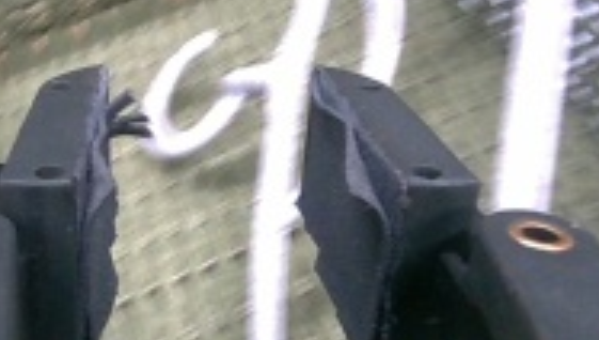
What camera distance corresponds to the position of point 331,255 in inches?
4.15

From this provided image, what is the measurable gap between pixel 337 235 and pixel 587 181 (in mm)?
214

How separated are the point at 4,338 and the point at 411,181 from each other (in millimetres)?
49

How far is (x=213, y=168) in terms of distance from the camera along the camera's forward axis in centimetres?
30.4

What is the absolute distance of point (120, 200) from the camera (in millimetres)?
296

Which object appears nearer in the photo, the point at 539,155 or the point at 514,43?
the point at 539,155

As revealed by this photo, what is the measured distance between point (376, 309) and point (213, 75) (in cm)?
26.6

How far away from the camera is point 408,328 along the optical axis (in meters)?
0.09

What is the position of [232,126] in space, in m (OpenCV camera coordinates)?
(-0.032, -0.020, 0.319)

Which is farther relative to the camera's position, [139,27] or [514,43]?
[139,27]

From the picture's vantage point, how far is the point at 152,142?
0.31 meters

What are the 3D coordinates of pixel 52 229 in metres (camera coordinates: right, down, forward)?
(-0.029, 0.007, 0.078)

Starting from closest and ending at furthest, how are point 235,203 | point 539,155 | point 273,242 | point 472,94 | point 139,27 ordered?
1. point 539,155
2. point 273,242
3. point 235,203
4. point 472,94
5. point 139,27

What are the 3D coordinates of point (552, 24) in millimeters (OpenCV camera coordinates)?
(66, -39, 201)

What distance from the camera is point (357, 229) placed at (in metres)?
0.10

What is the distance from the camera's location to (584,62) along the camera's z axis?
0.29 meters

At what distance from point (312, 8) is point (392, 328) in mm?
199

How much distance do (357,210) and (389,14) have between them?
0.17 meters

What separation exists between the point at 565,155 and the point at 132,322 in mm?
182

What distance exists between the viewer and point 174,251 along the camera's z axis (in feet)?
0.91

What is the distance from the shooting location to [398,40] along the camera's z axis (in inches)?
13.71

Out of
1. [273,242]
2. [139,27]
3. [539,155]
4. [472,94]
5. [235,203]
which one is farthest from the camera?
[139,27]
